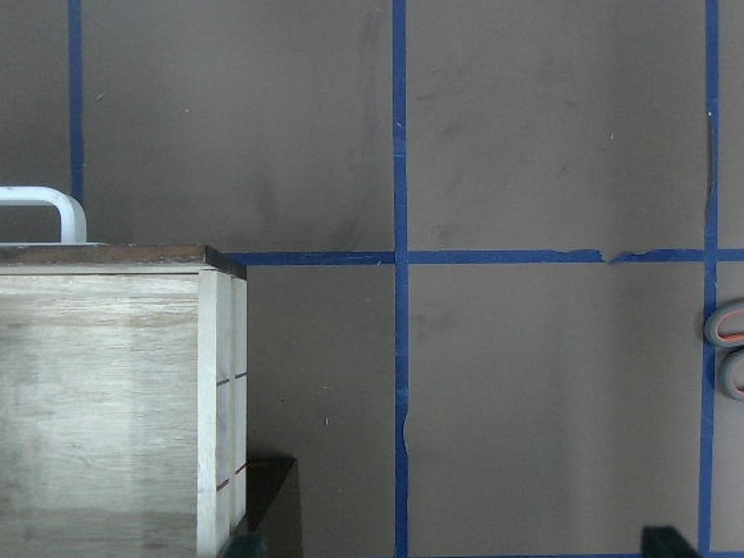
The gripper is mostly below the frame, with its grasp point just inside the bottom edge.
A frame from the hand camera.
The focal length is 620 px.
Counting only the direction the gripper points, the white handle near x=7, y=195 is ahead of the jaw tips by 6.3 in.
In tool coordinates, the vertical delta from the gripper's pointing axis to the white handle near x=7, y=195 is 4.1 in up.
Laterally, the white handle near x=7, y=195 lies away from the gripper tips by 8.5 in left.
